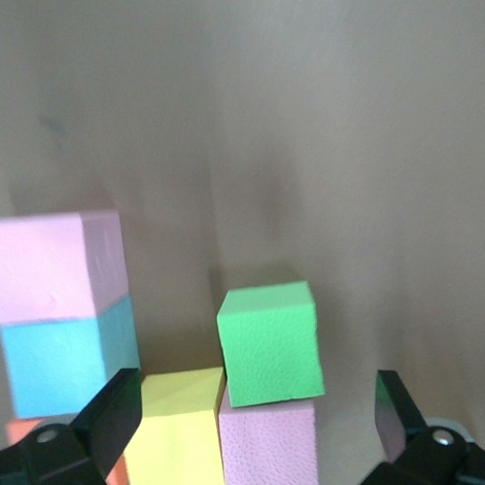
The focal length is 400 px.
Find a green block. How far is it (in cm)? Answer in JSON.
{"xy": [267, 322], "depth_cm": 24.1}
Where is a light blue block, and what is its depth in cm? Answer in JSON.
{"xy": [59, 360], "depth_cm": 23.6}
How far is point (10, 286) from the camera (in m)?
0.230
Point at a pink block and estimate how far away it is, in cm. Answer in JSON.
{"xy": [57, 266], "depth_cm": 22.9}
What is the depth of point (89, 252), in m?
0.238
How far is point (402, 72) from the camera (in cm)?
28.2
